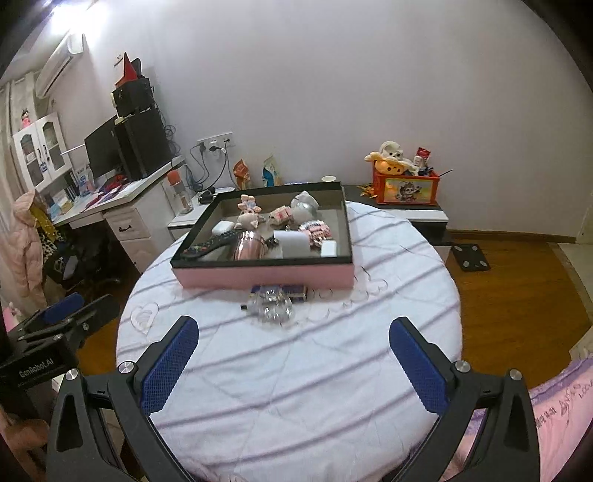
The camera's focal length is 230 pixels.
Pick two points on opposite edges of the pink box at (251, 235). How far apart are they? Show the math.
True span ≈ 29.6 cm
Edge pixels: (186, 235), (350, 235)
Span in pixels = 350 - 186 = 164 px
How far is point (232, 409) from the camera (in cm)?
20.2
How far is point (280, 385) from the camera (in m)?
0.22
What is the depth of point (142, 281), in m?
0.39
